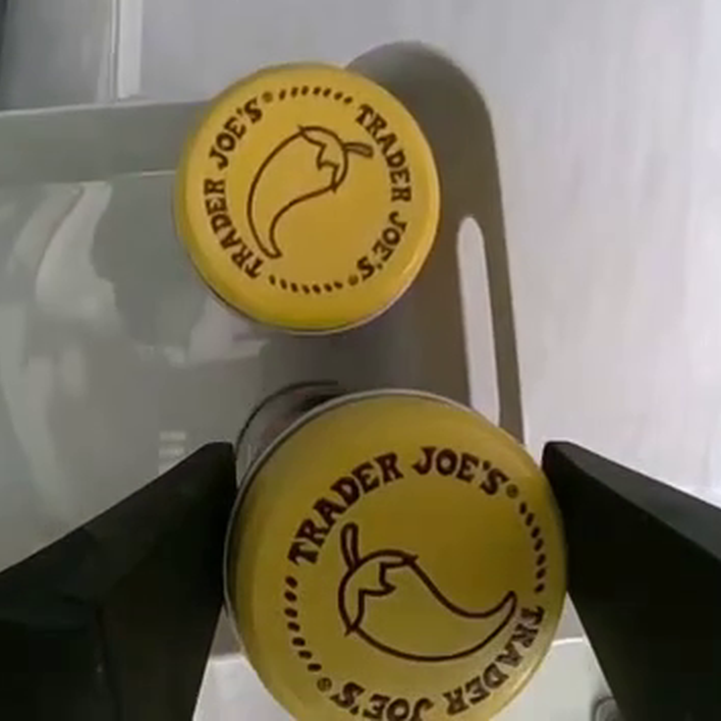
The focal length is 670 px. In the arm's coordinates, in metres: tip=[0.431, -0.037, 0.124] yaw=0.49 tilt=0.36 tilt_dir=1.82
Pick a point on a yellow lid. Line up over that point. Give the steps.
Yellow lid: at (306, 174)
Where the gripper would land: (397, 469)
Offset right in the image: about -0.014 m
Offset up in the image: about 0.052 m
Image right, in the arm's axes = (cos(yaw), sin(yaw)) = (cos(0.49), sin(0.49)) = (0.882, 0.471)
Image up, in the arm's axes = (-sin(yaw), cos(yaw)) = (-0.471, 0.882)
Move = offset right * image right + offset up * image up = -0.014 * (0.882, 0.471) + 0.052 * (-0.471, 0.882) = (-0.037, 0.039) m
Goal = tip + move = (0.431, -0.037) + (-0.037, 0.039) = (0.394, 0.002) m
Distance to move = sqrt((-0.037)^2 + 0.039^2) = 0.054 m
Lined up to begin with (within 0.02 m)? 0.054 >= 0.02, so no
